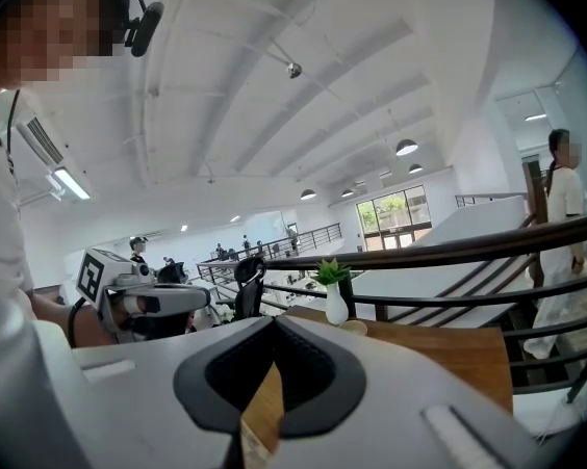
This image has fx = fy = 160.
which is nearer, the surface at column 248, row 279 or the surface at column 151, row 312 surface at column 151, row 312
Depth-wise, the surface at column 327, row 252 or the surface at column 245, row 204: which comes first? surface at column 245, row 204
Please report the distance between the lens and the surface at column 313, row 211. Use feet. Number only. 22.4
What is the true 3D distance from the surface at column 151, row 312 to the surface at column 363, row 241 (feet)? Number only. 25.4
Which is nearer to the camera, would you say: the surface at column 310, row 111 or the surface at column 363, row 241? surface at column 310, row 111
